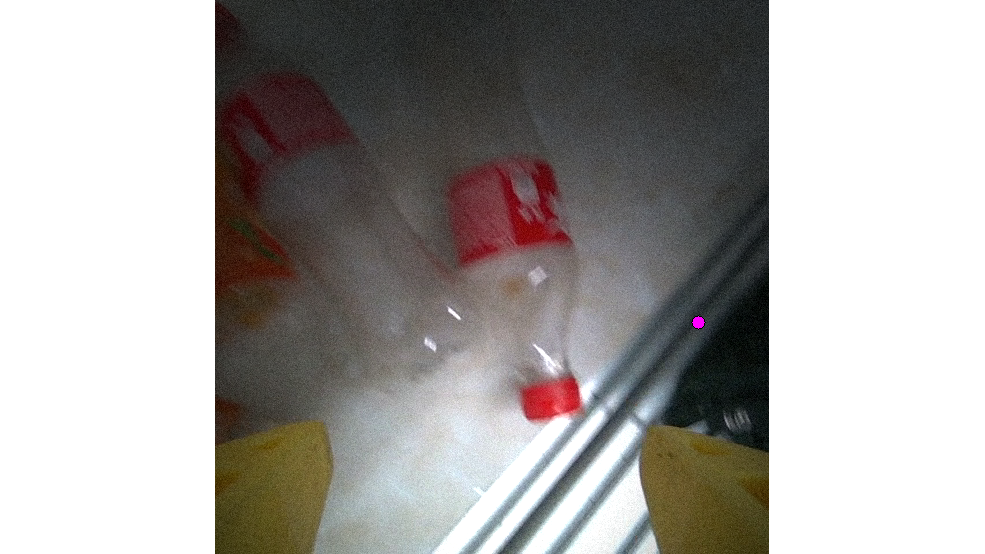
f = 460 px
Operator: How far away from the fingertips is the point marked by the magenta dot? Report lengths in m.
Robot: 0.234 m.
